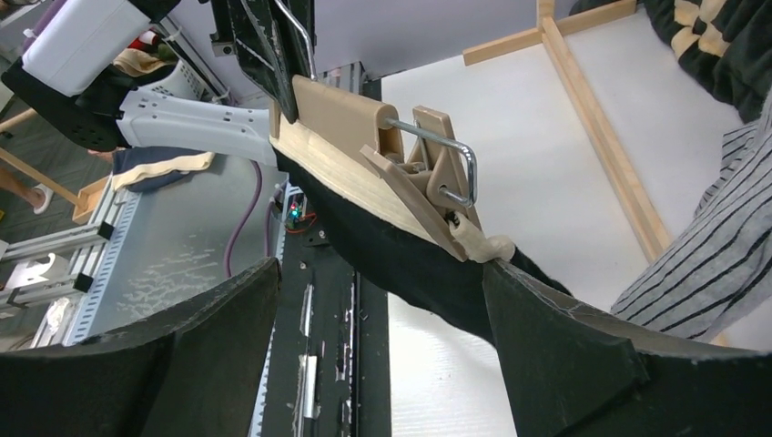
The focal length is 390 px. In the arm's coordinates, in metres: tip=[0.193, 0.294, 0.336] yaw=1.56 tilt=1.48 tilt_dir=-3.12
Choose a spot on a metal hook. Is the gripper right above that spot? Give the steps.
Metal hook: pixel (296, 23)
Where the gripper would land: (471, 401)
Offset right in the image ~ -0.054 m
Offset up in the image ~ 0.173 m
Image right, in the arm's axes = (cos(yaw), sin(yaw)) = (cos(1.56), sin(1.56)) = (0.011, 1.000)
Image up, in the arm's axes = (-sin(yaw), cos(yaw)) = (-1.000, 0.011)
Move = offset right * image right + offset up * image up = -0.054 * (0.011, 1.000) + 0.173 * (-1.000, 0.011) = (-0.174, -0.052) m
Goal = tip + move = (0.193, 0.294) + (-0.174, -0.052) = (0.019, 0.242) m
Distance to move = sqrt((-0.174)**2 + (-0.052)**2) = 0.182 m
Lined up (within 0.02 m)? 0.182 >= 0.02, so no
